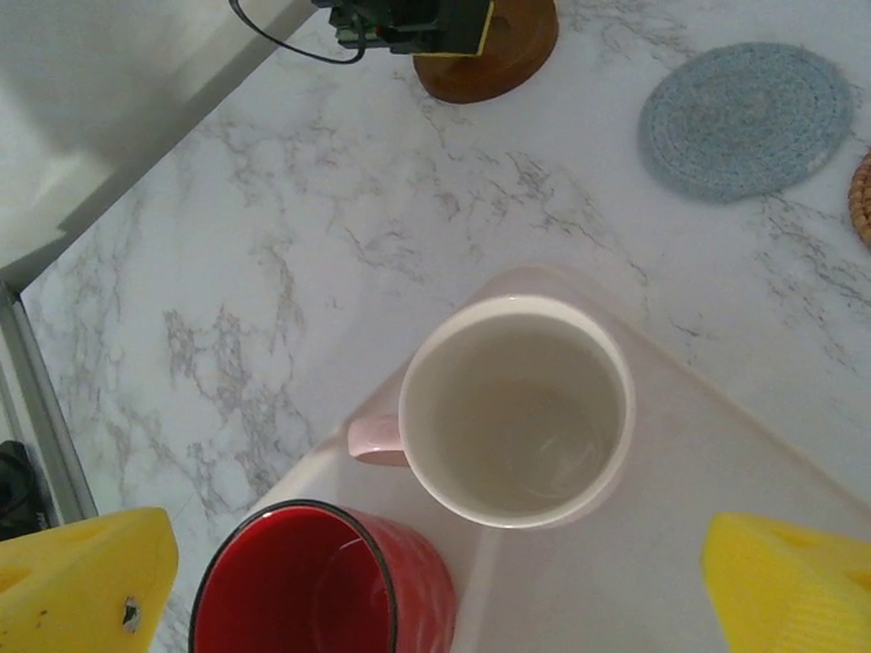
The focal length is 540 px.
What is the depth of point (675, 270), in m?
0.286
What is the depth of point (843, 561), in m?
0.071
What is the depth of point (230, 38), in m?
0.531
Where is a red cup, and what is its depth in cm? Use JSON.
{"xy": [320, 584], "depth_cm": 27.4}
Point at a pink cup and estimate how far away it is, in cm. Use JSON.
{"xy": [517, 408], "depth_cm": 27.6}
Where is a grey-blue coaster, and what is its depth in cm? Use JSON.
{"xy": [745, 121], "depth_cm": 29.8}
